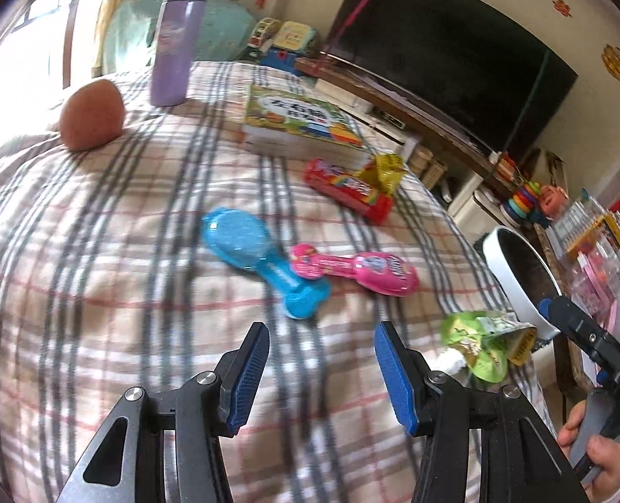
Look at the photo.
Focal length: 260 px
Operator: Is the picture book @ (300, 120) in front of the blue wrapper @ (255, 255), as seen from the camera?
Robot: no
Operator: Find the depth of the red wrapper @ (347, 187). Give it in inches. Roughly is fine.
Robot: 10
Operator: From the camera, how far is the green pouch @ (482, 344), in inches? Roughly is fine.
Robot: 6
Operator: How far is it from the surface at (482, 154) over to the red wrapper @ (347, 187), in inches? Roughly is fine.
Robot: 47
